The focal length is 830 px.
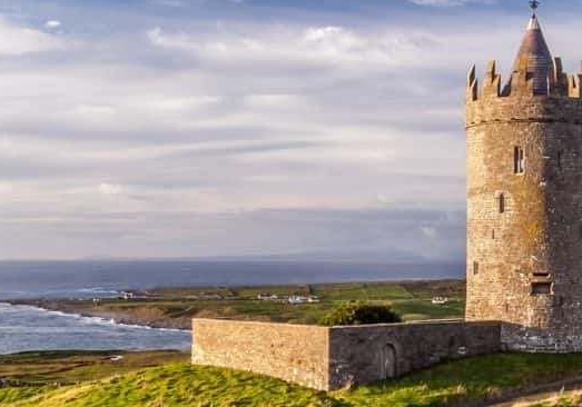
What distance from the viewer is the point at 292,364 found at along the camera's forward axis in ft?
93.9

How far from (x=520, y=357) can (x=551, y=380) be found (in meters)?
1.97

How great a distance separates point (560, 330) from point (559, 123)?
8.01m

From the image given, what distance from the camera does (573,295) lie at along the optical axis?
31.4 meters

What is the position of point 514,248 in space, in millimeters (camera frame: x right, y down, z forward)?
(8649, 1740, 31676)

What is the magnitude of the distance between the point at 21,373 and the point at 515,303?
45958 millimetres

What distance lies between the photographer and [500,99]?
32.4m

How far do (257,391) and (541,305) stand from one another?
37.8 ft

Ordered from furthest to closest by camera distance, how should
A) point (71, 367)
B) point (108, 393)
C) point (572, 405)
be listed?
1. point (71, 367)
2. point (108, 393)
3. point (572, 405)

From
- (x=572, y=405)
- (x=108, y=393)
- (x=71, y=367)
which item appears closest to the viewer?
(x=572, y=405)

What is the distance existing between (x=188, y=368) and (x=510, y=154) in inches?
593

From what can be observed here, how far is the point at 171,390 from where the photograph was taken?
29.0 meters

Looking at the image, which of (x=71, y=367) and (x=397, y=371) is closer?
(x=397, y=371)

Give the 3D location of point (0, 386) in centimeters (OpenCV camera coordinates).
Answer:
(-1475, 935, 4333)

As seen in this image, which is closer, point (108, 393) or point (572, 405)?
point (572, 405)

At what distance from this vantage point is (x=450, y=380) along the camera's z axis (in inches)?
1096

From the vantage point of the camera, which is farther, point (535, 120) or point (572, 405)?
point (535, 120)

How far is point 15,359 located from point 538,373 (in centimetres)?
5899

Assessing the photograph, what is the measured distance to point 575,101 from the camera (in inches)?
1265

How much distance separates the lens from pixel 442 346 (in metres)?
30.0

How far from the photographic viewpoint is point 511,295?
31.6 metres

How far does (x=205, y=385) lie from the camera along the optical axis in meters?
29.3

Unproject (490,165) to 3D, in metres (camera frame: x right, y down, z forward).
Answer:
(7.91, -1.52, 32.66)
